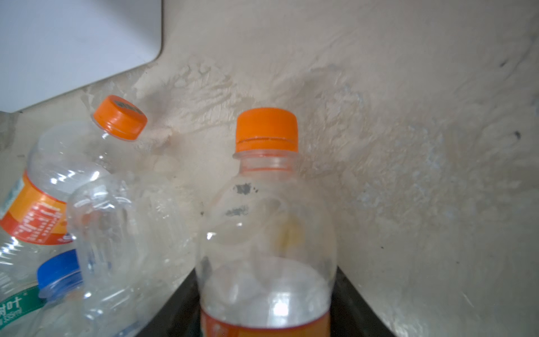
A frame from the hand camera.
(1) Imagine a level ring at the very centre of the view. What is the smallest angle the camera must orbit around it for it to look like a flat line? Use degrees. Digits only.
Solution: 72
